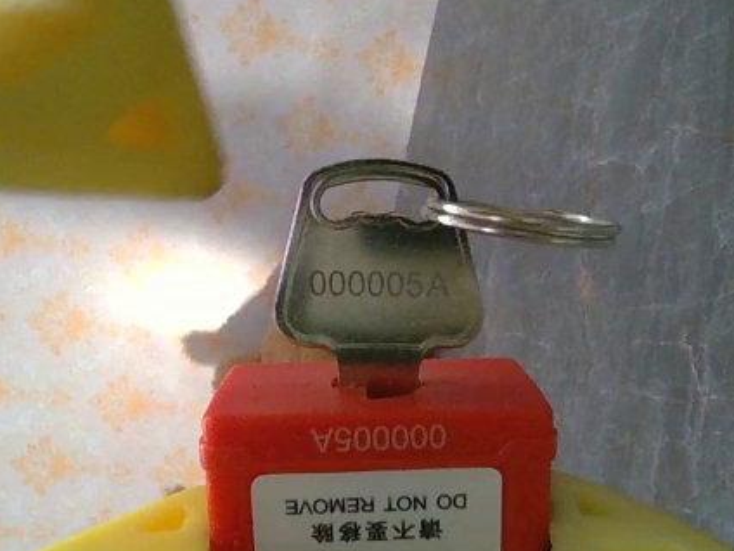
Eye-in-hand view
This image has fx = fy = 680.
Need depth of the spot at (549, 382) from the camera. Use centimetres. Round it. About 34 cm.
From where the camera is, is the spot at (135, 231) the more distant one compared to the spot at (430, 371)? Yes or no? Yes.
How far back from the lens is the red padlock at (376, 524) (centimetres)? Round it. About 7 cm.
the spot at (2, 388) further than 100 cm from cam
Yes or no? No.
